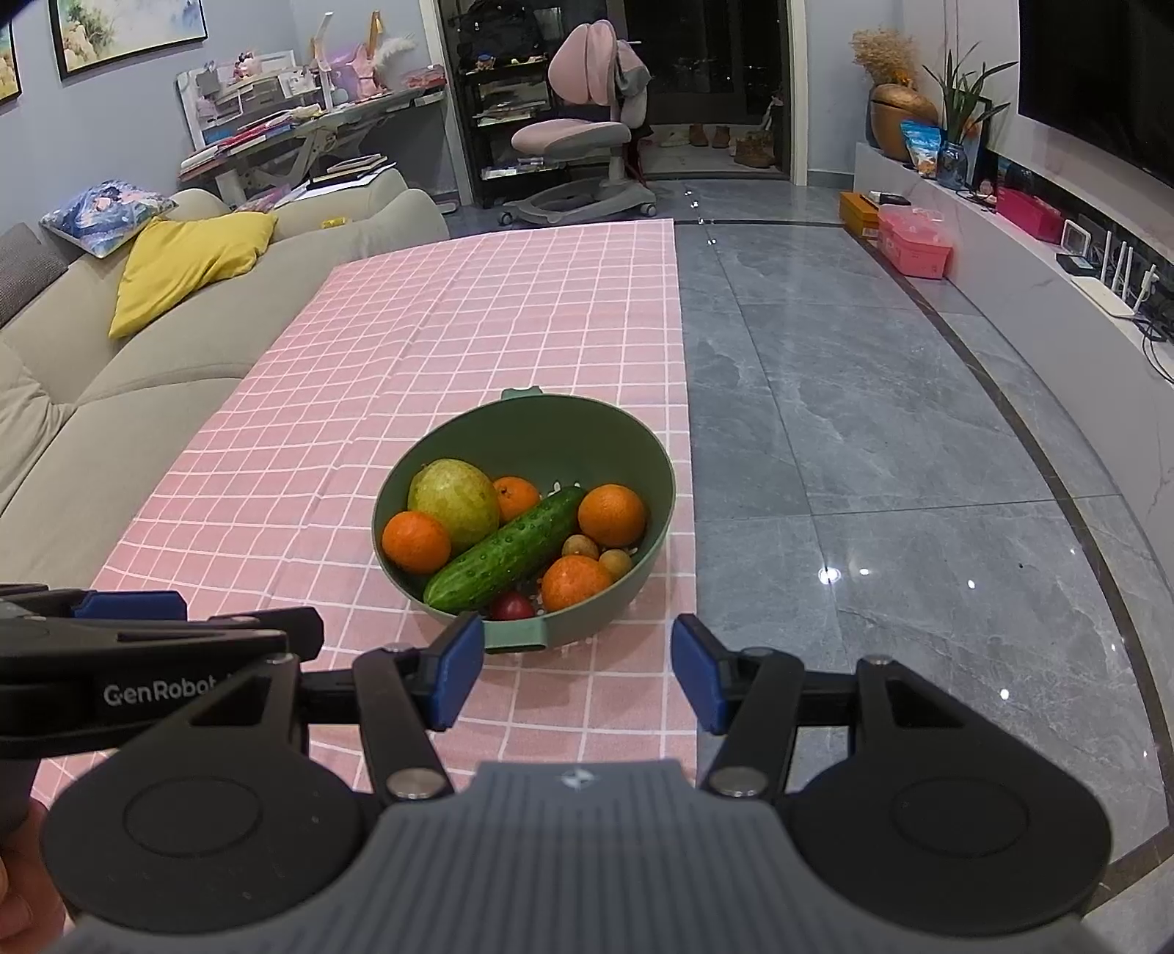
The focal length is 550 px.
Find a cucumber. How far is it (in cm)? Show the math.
Pixel: (507, 551)
Opposite edges: (495, 532), (527, 579)
Size in pixels = sqrt((527 - 495)^2 + (579 - 532)^2) = 57 px
Physical size ≈ 3.7 cm
Depth = focal length * physical size / size in pixels = 550 * 3.7 / 57 = 35.7 cm
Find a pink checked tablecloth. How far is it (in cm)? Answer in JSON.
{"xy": [412, 353], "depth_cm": 65.3}
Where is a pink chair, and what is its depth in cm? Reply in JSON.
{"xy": [580, 140], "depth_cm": 178.5}
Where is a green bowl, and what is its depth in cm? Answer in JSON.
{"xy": [632, 434], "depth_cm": 38.4}
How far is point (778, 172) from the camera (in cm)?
254.7
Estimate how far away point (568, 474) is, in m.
0.438
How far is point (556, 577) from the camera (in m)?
0.345
